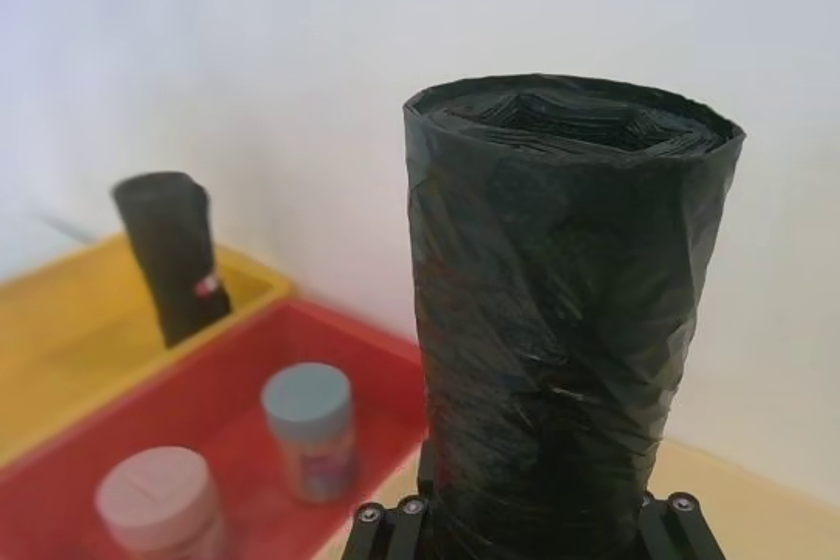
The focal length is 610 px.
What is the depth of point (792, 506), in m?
0.318
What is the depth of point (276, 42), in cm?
37.0
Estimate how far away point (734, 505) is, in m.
0.339
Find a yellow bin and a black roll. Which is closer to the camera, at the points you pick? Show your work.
Yellow bin: at (78, 320), depth ≈ 49.1 cm
Black roll: at (167, 251), depth ≈ 38.4 cm
Depths: 38.4 < 49.1
Answer: black roll
